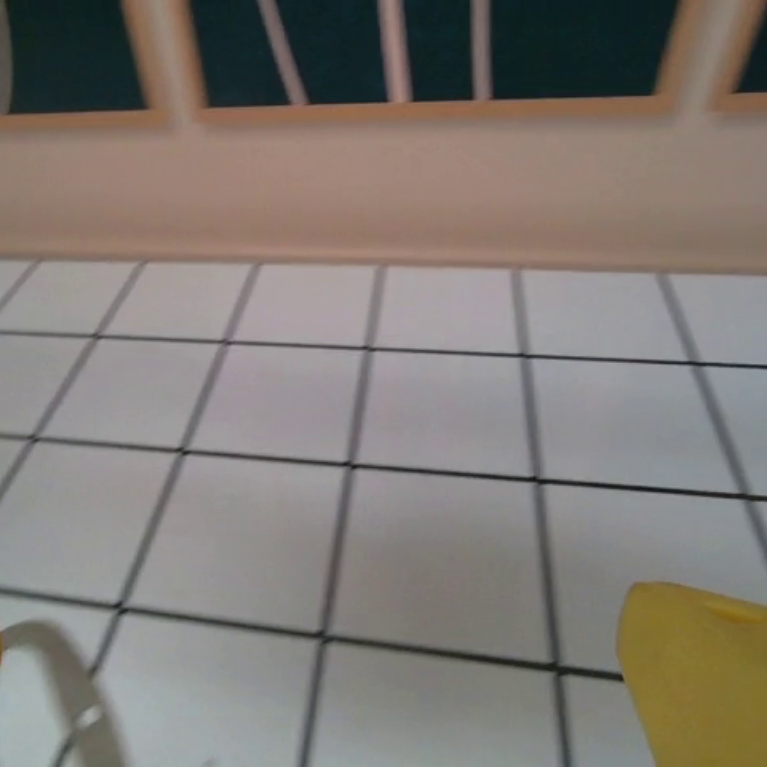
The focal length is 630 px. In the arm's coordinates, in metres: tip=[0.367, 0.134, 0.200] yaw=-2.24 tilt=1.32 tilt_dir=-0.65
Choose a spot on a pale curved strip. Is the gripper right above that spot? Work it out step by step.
Pale curved strip: pixel (58, 687)
Going straight down, the gripper lands: below the image
Error right in the image ≈ -0.127 m
Error up in the image ≈ 0.079 m
Image right, in the arm's axes = (cos(yaw), sin(yaw)) = (cos(-2.24), sin(-2.24)) = (-0.620, -0.784)
Image up, in the arm's axes = (-sin(yaw), cos(yaw)) = (0.784, -0.620)
Move = error right × image right + error up × image up = -0.127 × (-0.620, -0.784) + 0.079 × (0.784, -0.620) = (0.141, 0.051) m
Target = tip + move = (0.367, 0.134) + (0.141, 0.051) = (0.508, 0.185) m
Distance to move = √(0.141² + 0.051²) = 0.150 m
Lined up (within 0.02 m)? 0.150 ≥ 0.02, so no
